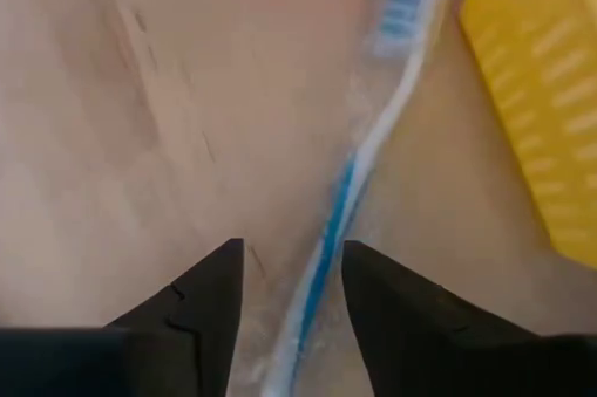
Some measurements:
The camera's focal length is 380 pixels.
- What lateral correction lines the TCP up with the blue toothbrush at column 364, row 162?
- right: 2.2 cm
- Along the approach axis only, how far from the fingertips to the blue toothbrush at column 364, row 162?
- about 2.6 cm
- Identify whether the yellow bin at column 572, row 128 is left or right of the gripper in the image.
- right
